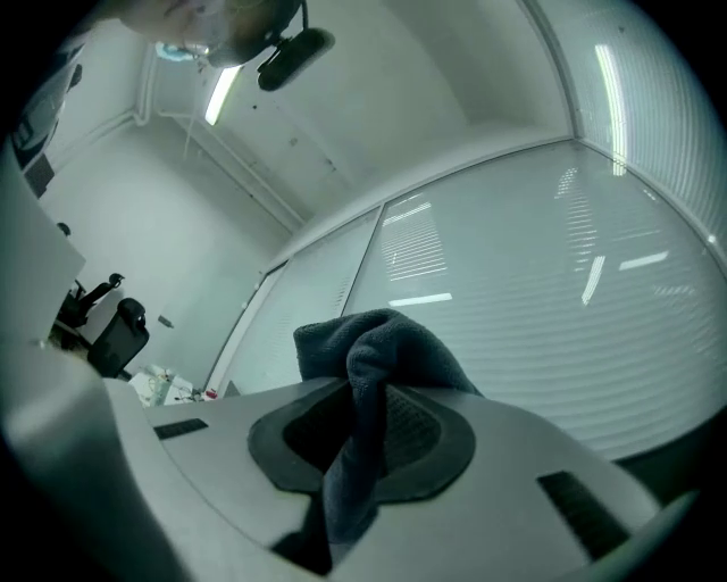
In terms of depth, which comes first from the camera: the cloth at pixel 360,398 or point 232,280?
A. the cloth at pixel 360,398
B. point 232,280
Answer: A
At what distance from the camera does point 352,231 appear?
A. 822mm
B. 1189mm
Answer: B
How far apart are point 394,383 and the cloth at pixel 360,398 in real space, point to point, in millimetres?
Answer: 21mm
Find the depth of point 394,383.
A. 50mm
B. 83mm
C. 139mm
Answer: B
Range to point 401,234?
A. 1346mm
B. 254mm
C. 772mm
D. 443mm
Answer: C
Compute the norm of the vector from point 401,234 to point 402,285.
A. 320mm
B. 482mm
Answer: A
